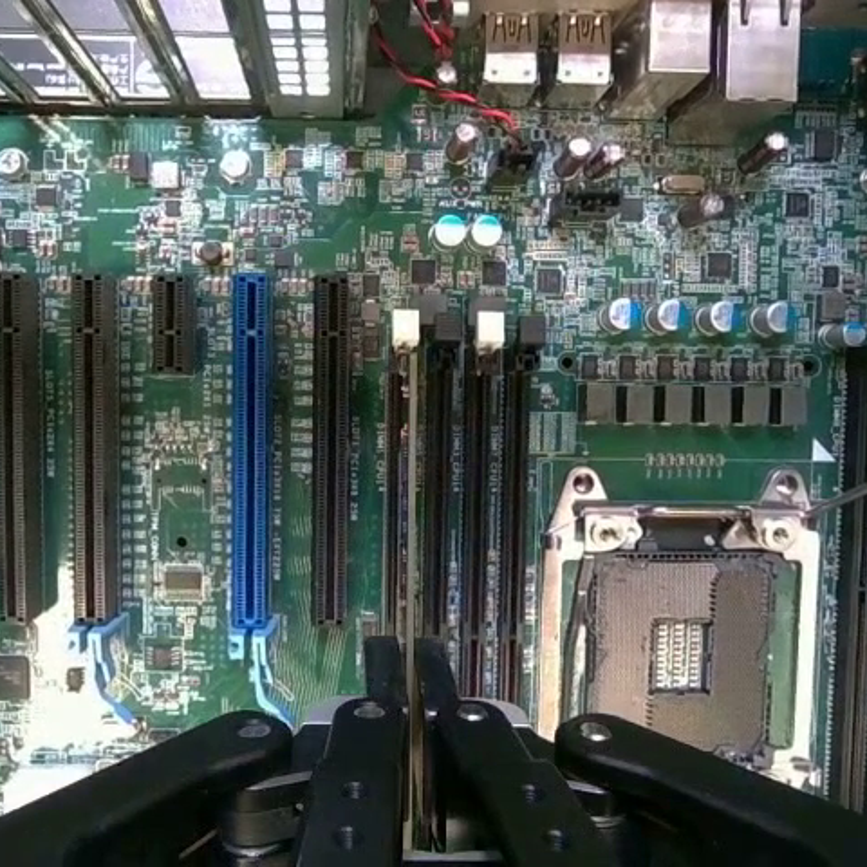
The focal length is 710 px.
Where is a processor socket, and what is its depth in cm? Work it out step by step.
Location: (676, 633)
Edges: (541, 625), (818, 627)
Apparent span = √((818 − 541)² + (627 − 625)²) = 277 px
Actual span ≈ 7.7 cm
Depth = focal length × actual span / apparent span = 710 × 7.7 / 277 = 19.7 cm
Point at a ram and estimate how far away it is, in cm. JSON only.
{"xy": [407, 544], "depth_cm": 18.8}
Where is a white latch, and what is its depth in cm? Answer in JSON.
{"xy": [403, 326], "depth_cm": 17.1}
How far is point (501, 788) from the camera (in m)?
0.09
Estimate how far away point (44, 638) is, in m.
0.19
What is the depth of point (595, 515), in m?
0.19
